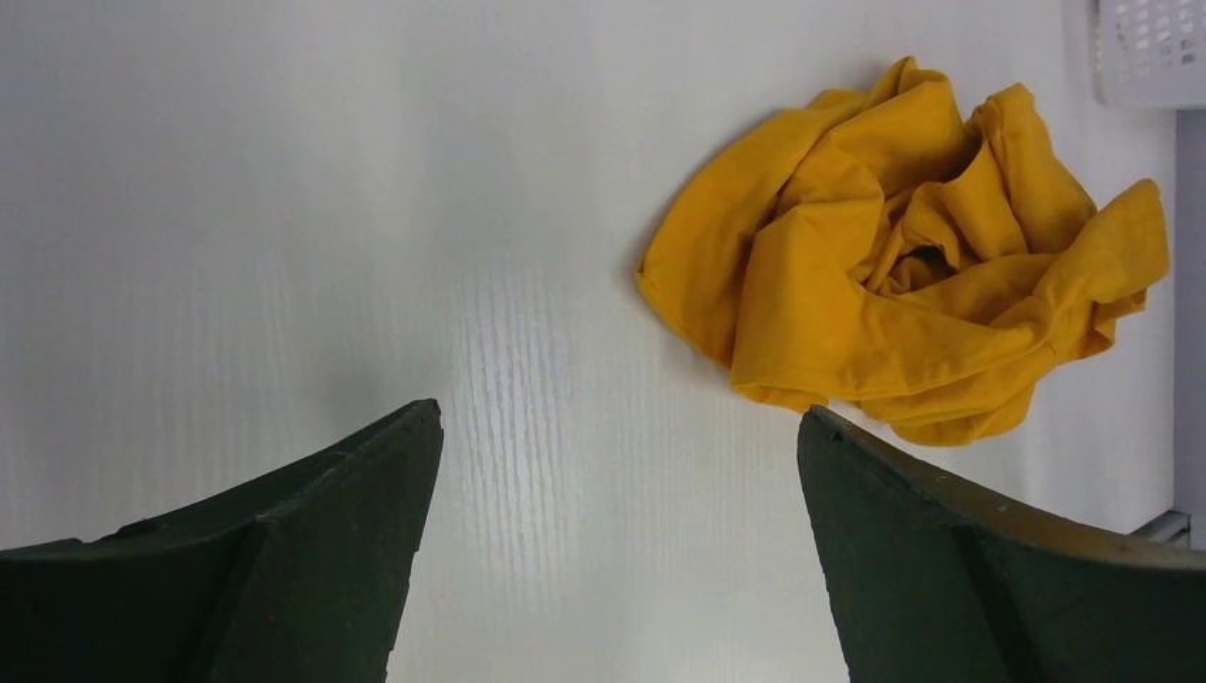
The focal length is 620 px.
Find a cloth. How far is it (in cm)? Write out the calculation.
Position in the image: (889, 263)
Edges: (744, 138), (1053, 367)
Span in the image = √((1053 - 744)² + (367 - 138)²) = 385 px
Real span ≈ 18.3 cm
Depth = focal length × real span / span in the image = 620 × 18.3 / 385 = 29.5 cm
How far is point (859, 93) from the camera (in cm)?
32.4
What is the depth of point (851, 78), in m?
0.333
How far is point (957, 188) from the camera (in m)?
0.296
